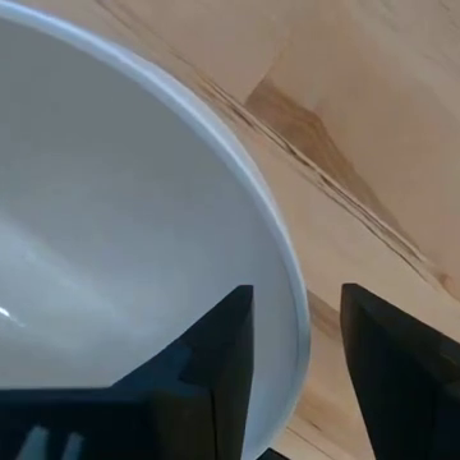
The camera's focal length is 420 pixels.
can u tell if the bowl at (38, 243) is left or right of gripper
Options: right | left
left
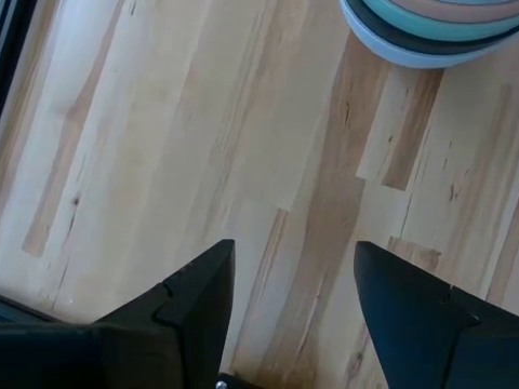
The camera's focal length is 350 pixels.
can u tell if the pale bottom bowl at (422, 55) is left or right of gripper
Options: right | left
right
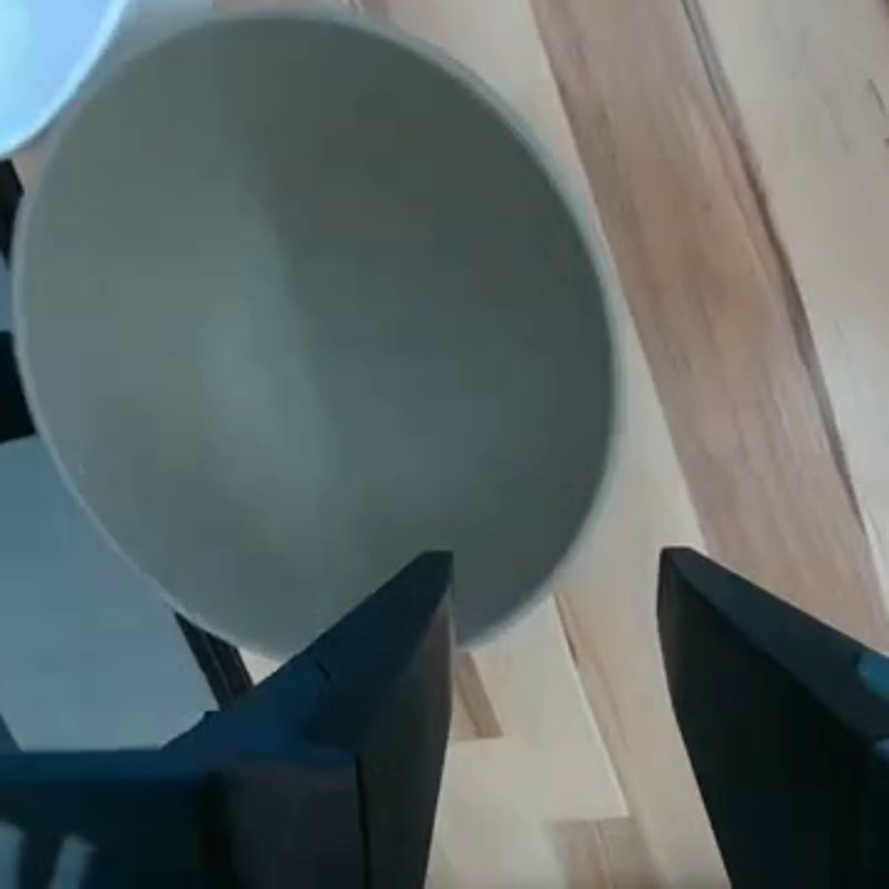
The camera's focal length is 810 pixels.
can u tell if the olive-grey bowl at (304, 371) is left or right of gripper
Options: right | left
left
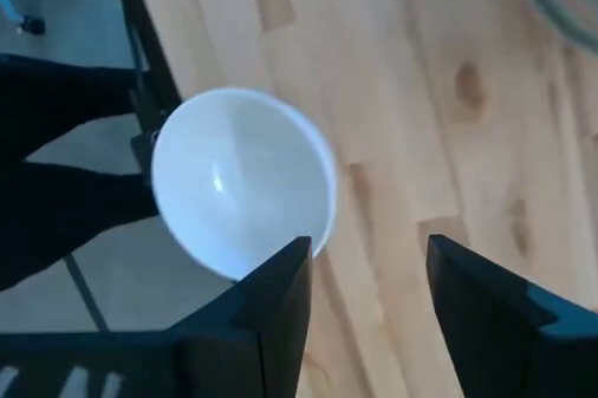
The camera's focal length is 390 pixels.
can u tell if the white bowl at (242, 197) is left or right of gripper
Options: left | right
left
